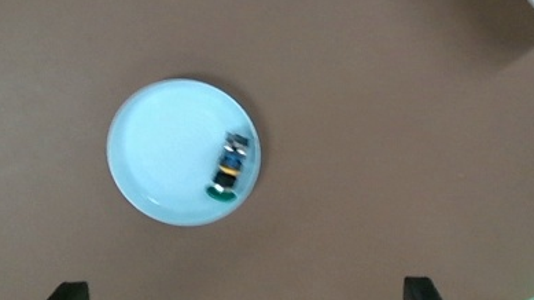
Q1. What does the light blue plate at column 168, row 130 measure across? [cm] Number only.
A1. 18.7

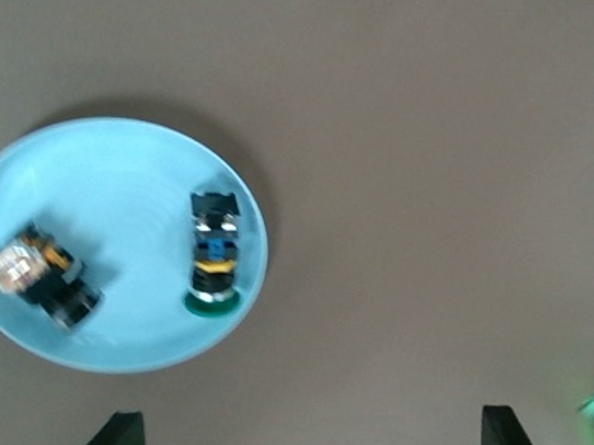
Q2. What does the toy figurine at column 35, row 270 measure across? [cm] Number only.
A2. 3.7

